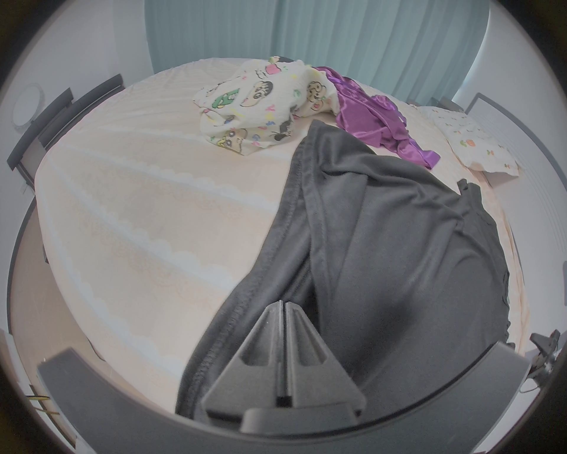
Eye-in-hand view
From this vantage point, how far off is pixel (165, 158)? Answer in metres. Around 0.163m.
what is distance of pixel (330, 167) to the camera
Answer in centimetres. Pixel (330, 167) sits about 16.8cm away.
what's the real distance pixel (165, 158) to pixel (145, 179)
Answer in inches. Estimated: 1.6in.
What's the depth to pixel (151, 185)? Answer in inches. 5.6in, roughly.
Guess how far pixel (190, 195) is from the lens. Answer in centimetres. About 14.1cm from the camera.
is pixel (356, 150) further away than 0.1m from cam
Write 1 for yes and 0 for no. 1
